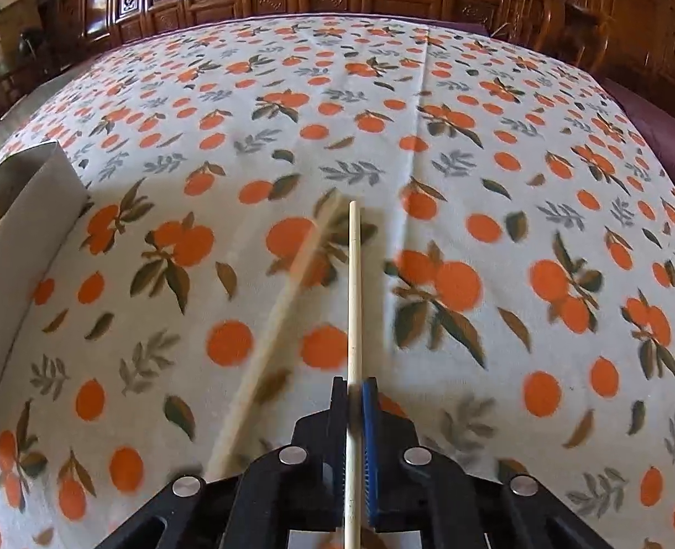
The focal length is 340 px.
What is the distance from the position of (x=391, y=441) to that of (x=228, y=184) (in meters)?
0.174

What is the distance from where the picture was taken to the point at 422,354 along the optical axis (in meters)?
0.134

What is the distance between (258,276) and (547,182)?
0.654 ft

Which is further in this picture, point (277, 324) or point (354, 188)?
point (354, 188)

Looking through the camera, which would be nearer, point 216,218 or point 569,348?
point 569,348

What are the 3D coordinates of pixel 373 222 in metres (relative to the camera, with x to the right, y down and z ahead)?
(0.019, -0.027, 0.176)

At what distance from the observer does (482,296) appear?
0.149 meters

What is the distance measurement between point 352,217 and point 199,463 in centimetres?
13.5

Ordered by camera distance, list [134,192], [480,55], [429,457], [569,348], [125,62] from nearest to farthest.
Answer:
[429,457], [569,348], [134,192], [480,55], [125,62]

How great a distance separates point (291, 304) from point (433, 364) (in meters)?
0.066

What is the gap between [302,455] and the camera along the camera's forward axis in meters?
0.074

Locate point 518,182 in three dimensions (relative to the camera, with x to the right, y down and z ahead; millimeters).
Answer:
(118, -63, 197)

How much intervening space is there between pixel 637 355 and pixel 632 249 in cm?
8.3

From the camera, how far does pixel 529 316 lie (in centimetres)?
14.2

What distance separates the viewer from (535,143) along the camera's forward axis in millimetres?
230

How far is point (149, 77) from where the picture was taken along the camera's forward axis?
35.3 centimetres

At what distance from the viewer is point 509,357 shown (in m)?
0.131

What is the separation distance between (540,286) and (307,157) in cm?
15.8

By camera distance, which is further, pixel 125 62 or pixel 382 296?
pixel 125 62

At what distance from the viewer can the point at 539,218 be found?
179mm

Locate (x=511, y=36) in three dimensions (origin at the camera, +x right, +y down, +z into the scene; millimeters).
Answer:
(445, -649, 655)

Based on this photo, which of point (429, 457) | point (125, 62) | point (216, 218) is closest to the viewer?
point (429, 457)

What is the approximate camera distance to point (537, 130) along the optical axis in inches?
9.53
